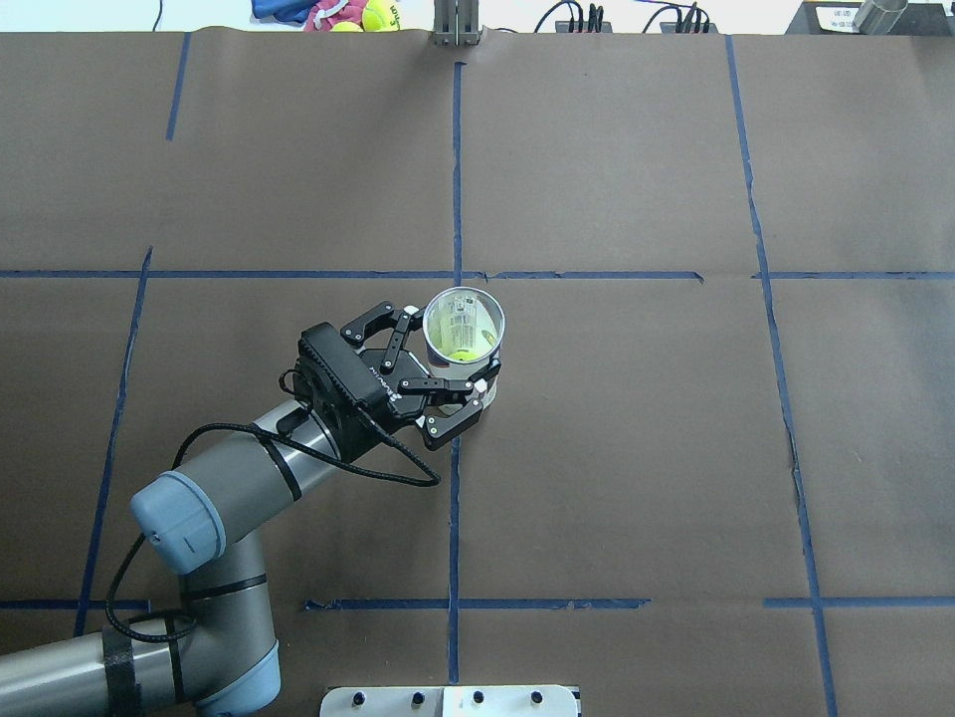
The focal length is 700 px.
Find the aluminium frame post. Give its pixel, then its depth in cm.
(456, 22), 99.2 cm
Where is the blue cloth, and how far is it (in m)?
(287, 13), 1.177 m
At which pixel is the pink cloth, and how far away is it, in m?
(326, 14), 1.157 m
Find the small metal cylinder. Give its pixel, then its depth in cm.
(876, 16), 106.4 cm
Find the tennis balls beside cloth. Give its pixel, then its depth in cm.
(377, 15), 111.3 cm
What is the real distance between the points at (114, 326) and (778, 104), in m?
0.947
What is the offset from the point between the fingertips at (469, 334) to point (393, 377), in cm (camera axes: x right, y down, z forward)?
-6.8, 4.1, -5.0
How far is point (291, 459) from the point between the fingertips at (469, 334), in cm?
21.4
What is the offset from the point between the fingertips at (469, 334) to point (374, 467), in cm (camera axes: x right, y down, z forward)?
-11.2, 15.2, 13.8
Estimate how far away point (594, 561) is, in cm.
77.3
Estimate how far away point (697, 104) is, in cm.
99.4
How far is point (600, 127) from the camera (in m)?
0.982
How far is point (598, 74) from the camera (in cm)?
101.5
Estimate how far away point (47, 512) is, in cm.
78.7
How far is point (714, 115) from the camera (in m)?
0.988
